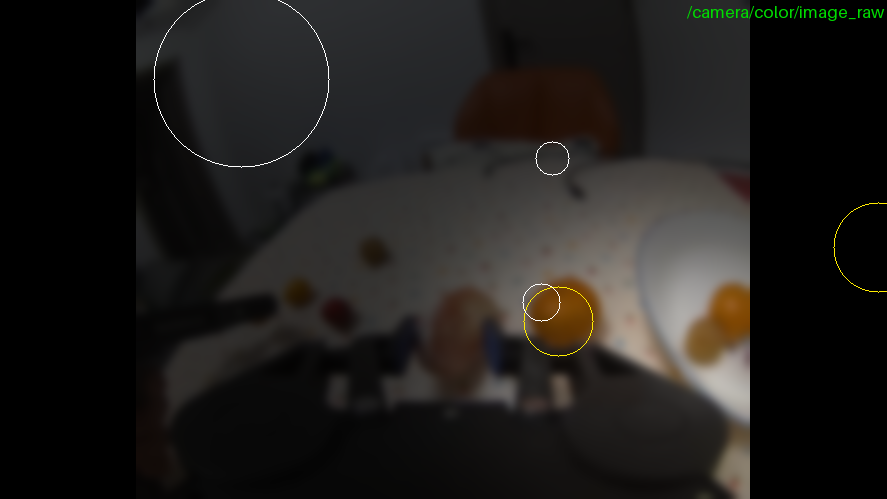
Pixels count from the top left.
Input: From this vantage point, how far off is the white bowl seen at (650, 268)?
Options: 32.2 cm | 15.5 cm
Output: 15.5 cm
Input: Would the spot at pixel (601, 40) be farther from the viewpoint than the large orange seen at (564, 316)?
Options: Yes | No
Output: Yes
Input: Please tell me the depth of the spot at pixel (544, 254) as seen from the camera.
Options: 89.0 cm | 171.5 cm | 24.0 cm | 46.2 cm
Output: 24.0 cm
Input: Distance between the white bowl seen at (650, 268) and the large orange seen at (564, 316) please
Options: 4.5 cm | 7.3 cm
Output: 7.3 cm
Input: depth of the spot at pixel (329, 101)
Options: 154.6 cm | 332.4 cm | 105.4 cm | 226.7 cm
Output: 154.6 cm
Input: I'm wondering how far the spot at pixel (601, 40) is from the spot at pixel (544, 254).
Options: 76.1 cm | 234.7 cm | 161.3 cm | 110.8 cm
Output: 161.3 cm
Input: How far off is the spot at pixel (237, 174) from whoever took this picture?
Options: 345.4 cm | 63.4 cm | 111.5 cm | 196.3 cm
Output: 196.3 cm
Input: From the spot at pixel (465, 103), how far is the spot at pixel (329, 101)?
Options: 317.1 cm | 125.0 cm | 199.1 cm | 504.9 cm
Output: 125.0 cm
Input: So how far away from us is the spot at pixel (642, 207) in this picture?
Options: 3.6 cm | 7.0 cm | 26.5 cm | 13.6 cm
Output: 26.5 cm
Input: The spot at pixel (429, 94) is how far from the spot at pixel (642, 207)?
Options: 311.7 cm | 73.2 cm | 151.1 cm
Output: 151.1 cm
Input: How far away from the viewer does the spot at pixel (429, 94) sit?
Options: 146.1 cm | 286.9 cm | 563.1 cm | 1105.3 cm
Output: 146.1 cm
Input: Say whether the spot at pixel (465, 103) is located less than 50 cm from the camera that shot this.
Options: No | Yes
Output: No
